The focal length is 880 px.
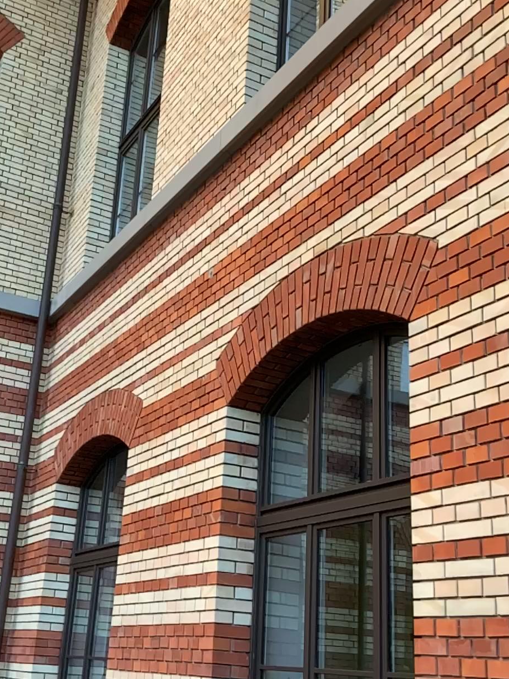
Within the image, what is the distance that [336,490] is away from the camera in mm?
4606

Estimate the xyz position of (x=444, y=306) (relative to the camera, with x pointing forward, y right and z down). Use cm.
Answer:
(382, 81, -14)

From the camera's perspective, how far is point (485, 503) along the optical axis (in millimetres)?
3352

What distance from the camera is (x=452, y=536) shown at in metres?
3.46

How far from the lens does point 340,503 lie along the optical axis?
4.57 metres

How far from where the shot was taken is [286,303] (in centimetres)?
494

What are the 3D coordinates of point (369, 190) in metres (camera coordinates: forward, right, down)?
(4.60, 0.59, -0.77)

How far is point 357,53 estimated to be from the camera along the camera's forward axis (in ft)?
16.2

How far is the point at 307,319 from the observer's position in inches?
190

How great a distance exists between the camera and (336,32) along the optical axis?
15.9 ft

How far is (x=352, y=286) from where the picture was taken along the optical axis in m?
4.51
